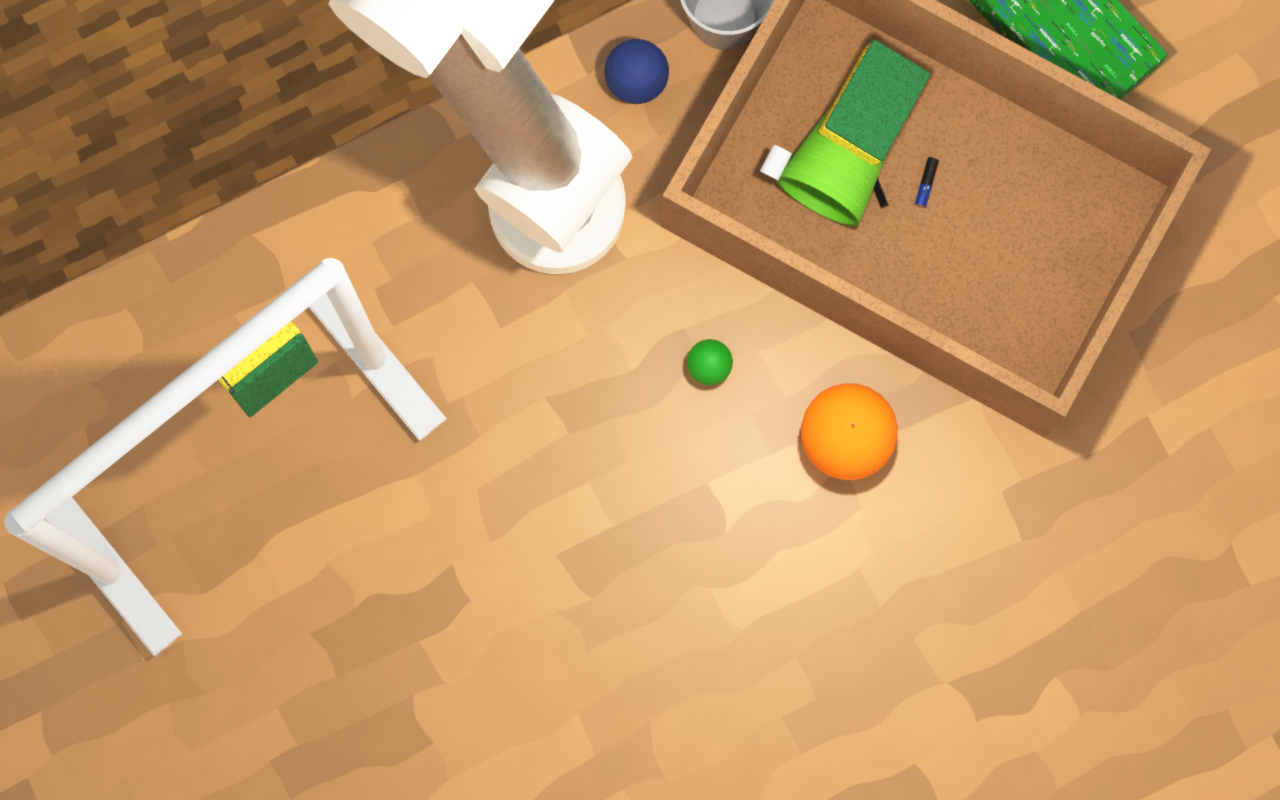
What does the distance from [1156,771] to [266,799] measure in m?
0.755

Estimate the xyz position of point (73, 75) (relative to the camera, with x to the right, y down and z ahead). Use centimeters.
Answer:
(-68.8, -39.4, 351.7)

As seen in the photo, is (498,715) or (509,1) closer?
(509,1)

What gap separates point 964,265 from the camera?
2522 mm

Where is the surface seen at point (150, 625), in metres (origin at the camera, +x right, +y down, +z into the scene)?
(-0.416, 0.192, 2.461)

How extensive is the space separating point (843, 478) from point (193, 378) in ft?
2.005

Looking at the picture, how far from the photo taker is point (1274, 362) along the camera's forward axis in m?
2.513

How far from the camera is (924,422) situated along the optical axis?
2.503 metres

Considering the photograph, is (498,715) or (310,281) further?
(498,715)

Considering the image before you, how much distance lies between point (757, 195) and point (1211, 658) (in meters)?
0.558

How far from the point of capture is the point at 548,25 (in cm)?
352.9

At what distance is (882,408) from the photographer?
244.0cm

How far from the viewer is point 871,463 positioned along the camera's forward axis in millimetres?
2437

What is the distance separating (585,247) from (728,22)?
0.807 feet

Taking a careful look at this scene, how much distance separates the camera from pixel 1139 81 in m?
2.535

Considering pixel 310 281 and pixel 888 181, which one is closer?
pixel 310 281

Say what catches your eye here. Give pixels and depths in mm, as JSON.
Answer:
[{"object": "sponge", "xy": [874, 102], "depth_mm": 2441}, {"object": "ball", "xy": [709, 362], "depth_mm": 2471}]

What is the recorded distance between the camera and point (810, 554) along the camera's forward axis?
97.82 inches
